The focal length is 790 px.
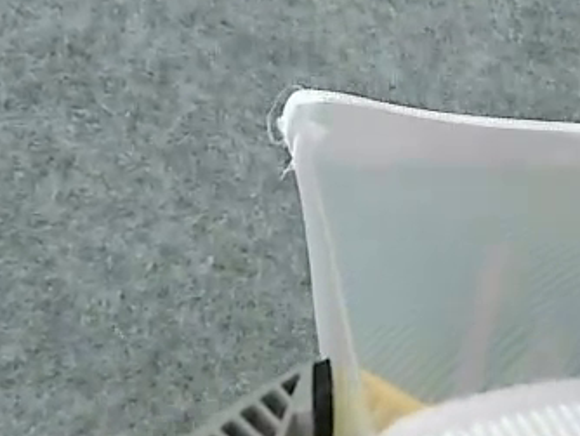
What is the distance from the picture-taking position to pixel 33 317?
0.813 feet

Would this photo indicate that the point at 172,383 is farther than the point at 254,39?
No

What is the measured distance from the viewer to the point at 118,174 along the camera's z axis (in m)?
0.264

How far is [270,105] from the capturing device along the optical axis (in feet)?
0.914

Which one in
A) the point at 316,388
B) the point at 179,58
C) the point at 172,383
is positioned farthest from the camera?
the point at 179,58

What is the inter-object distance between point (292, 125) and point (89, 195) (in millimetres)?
71

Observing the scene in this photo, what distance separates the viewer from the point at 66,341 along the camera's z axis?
0.247 m

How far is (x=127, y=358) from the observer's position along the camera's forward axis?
0.814 feet

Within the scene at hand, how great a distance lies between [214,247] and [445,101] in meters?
0.101

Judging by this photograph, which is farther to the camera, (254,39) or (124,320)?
(254,39)

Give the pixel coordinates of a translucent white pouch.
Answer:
[565, 271]

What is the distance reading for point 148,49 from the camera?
0.912 ft

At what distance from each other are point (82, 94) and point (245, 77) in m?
0.054

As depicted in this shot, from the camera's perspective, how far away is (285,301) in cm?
26.0

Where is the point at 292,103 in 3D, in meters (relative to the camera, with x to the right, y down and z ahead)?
(0.001, -0.040, 0.280)

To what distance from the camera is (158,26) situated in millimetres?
281

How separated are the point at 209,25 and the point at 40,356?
0.409ft

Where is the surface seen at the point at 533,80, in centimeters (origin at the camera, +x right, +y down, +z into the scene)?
(9.3, -5.3, 29.8)
